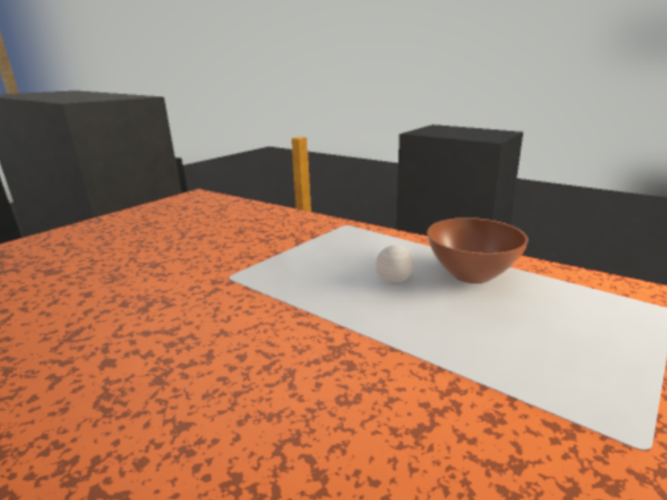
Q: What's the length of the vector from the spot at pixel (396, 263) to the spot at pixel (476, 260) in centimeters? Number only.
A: 11.1
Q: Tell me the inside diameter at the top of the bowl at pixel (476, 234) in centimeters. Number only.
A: 14.0
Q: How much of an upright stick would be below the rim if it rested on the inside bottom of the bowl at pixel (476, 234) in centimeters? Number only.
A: 6.1
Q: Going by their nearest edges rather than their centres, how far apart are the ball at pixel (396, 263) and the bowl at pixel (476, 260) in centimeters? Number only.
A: 3.1
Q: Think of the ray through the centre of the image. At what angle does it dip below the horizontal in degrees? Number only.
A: 23
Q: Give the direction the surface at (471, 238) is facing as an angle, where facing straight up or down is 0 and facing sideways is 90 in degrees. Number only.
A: 59
